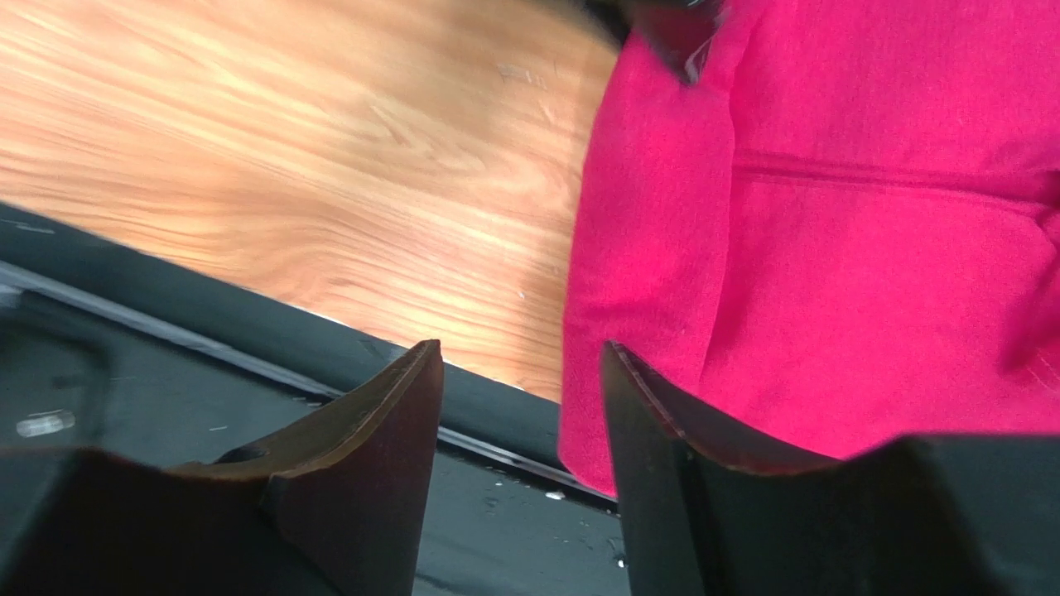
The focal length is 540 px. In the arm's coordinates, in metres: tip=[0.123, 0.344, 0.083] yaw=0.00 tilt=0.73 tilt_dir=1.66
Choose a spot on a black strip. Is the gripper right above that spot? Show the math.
Black strip: at (187, 323)
Where the gripper would land: (537, 311)
Error right in the image ≈ -0.159 m
Error up in the image ≈ -0.007 m
Image right, in the arm's axes = (cos(yaw), sin(yaw)) = (cos(0.00), sin(0.00)) = (1.000, 0.000)
Image up, in the arm's axes = (-sin(yaw), cos(yaw)) = (0.000, 1.000)
Move = error right × image right + error up × image up = -0.159 × (1.000, 0.000) + (-0.007) × (0.000, 1.000) = (-0.159, -0.007) m
New position = tip + move = (0.123, 0.344) + (-0.159, -0.007) = (-0.036, 0.337) m
Length of the move = √((-0.159)² + (-0.007)²) = 0.159 m
Lined up (within 0.02 m)? 0.159 ≥ 0.02, so no
